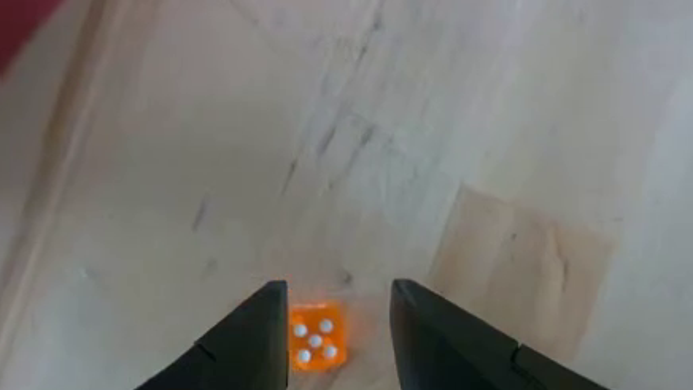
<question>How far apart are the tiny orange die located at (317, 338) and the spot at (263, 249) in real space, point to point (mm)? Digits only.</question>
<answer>25</answer>
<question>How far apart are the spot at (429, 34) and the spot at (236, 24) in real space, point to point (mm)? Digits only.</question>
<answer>49</answer>
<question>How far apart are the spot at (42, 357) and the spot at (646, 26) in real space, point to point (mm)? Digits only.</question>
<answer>176</answer>
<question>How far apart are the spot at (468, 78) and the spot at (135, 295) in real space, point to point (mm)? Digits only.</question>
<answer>100</answer>
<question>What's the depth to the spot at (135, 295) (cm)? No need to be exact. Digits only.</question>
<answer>12</answer>
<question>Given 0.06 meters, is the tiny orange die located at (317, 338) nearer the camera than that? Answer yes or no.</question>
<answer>no</answer>
